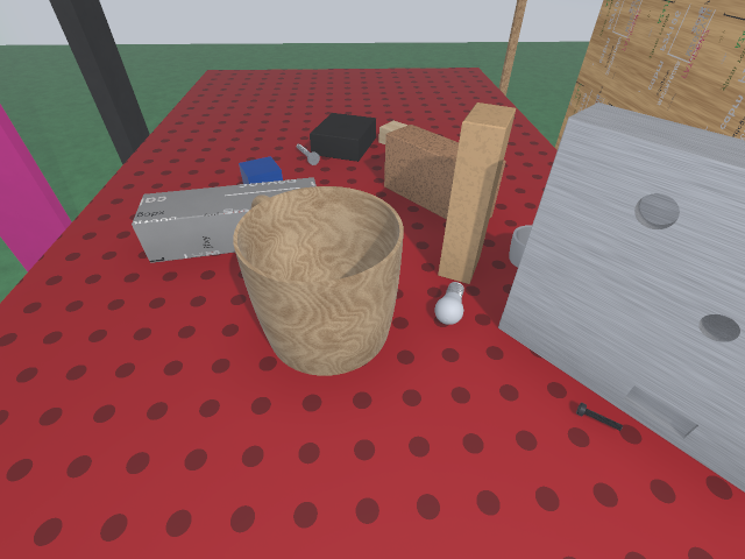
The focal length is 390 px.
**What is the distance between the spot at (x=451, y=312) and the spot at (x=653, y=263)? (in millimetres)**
119 mm.

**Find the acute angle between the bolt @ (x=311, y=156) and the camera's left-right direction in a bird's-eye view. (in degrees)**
57 degrees.

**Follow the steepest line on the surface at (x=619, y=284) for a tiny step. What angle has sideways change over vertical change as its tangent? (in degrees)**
0 degrees.

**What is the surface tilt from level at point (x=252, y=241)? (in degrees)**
89 degrees.

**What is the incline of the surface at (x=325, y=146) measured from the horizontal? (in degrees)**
90 degrees.

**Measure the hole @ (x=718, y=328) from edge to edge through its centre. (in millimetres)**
14 mm.

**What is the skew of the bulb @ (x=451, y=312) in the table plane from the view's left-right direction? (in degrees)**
69 degrees.

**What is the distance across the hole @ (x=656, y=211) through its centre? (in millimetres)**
17 mm.

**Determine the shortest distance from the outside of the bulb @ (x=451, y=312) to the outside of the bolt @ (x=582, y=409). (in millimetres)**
87 mm.

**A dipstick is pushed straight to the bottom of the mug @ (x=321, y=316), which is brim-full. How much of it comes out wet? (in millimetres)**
80 mm.

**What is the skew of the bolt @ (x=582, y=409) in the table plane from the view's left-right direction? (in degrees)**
32 degrees.

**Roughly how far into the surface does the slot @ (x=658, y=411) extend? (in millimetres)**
4 mm.

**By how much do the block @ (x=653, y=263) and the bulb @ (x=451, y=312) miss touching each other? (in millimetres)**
26 mm.

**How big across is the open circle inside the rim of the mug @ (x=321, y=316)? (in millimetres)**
91 mm.

